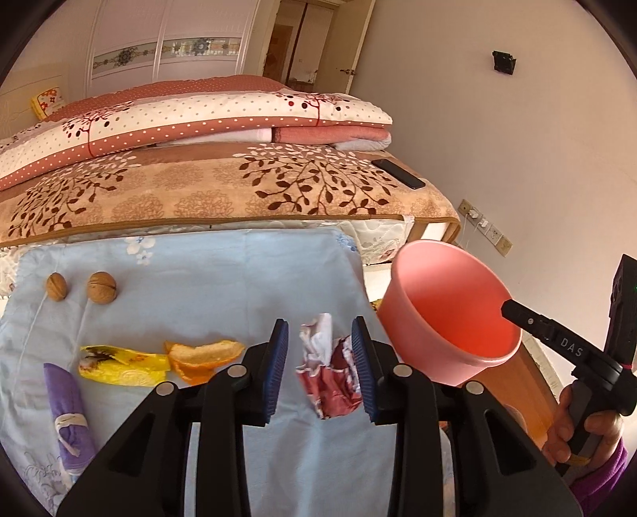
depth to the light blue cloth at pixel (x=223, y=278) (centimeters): 27
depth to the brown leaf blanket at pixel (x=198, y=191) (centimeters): 38
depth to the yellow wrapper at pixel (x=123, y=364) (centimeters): 14
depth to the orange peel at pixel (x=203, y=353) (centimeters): 18
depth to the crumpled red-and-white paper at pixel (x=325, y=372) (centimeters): 18
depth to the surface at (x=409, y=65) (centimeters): 140
